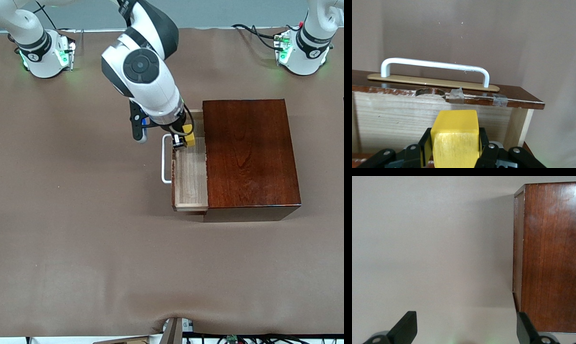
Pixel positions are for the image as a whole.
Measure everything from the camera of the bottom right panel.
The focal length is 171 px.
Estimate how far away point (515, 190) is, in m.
0.54
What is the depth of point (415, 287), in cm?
66.5
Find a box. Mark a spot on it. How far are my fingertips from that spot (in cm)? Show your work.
Where the fingertips would meet: at (466, 321), depth ≈ 16.4 cm
Box: at (568, 259), depth ≈ 36.5 cm
Ahead = object depth − fingertip depth = 36.5 − 16.4 = 20.1 cm
Right of the fingertips ≈ 20.7 cm
Down from the fingertips ≈ -5.5 cm
Distance = √(ahead² + right² + down²) = √(20.1² + 20.7² + (-5.5)²) = 29.4 cm
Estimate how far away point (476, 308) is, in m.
0.66
